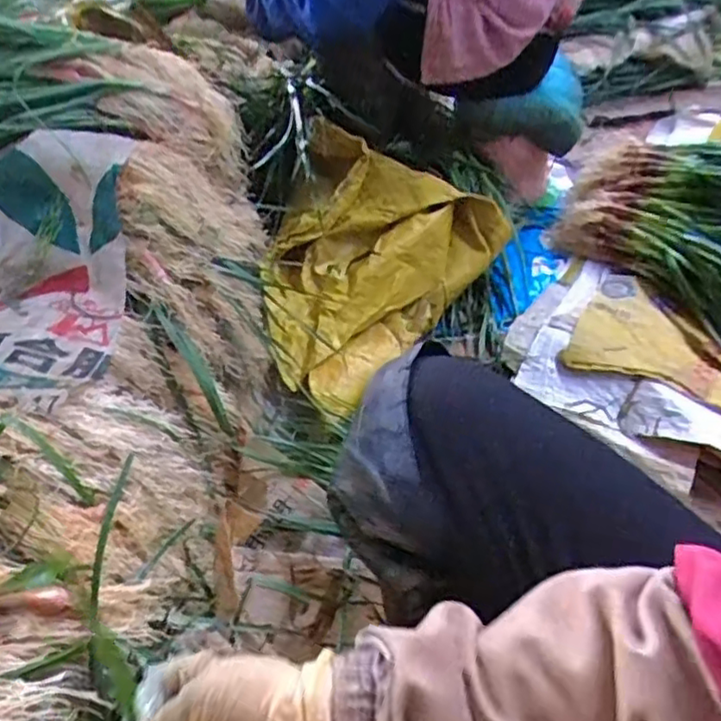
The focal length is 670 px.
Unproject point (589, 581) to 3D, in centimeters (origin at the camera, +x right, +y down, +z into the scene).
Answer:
(12.8, 12.4, 37.6)

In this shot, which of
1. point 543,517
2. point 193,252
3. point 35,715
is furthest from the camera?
point 193,252

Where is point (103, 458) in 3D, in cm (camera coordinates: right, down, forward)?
(-21.2, 8.1, 55.6)

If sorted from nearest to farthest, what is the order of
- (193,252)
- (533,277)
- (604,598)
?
(604,598) → (193,252) → (533,277)

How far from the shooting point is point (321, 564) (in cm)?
65.6

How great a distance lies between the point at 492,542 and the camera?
1.497 ft

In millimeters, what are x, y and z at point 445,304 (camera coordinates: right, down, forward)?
(138, -90, 1094)

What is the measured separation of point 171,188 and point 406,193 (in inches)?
15.92

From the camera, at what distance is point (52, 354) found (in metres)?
0.623

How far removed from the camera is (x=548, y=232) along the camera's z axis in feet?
4.169

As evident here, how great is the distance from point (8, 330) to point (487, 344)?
70.4 cm

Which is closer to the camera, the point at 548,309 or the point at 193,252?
the point at 193,252

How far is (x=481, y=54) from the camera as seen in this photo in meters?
1.173

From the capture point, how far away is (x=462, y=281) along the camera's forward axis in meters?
1.074

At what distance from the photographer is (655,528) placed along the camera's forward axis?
0.448 metres

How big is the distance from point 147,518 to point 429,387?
0.273m

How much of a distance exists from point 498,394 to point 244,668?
0.256 m

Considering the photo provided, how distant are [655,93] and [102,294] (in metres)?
1.341

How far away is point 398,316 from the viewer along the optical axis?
3.414 feet

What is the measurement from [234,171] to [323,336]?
0.262 metres

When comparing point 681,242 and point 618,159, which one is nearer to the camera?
point 681,242

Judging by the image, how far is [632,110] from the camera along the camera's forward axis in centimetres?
150.2

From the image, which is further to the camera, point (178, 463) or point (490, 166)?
point (490, 166)
